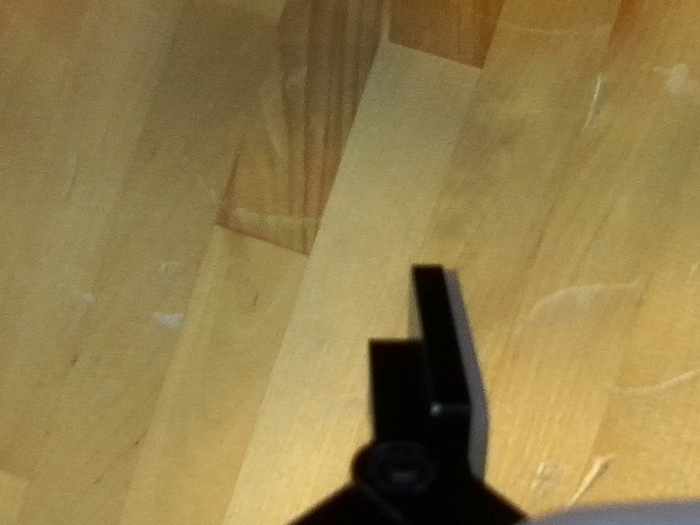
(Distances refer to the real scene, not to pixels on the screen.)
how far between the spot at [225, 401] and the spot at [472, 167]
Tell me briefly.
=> Roughly 3.6 inches in a straight line.
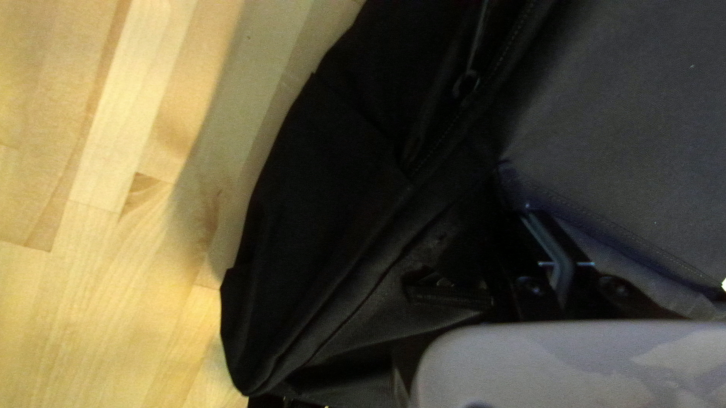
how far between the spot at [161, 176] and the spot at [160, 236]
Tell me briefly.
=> Roughly 1.6 inches in a straight line.
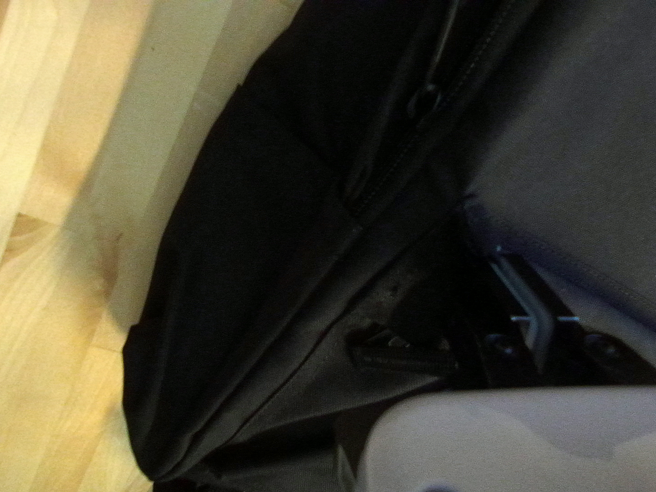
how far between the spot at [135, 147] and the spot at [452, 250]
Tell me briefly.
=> Roughly 6.6 inches in a straight line.
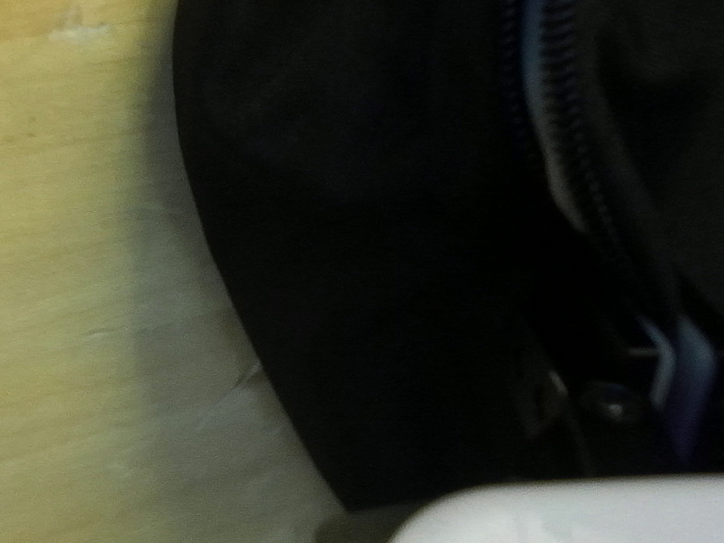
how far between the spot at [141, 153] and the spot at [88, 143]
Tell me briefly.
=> Roughly 0.6 inches in a straight line.
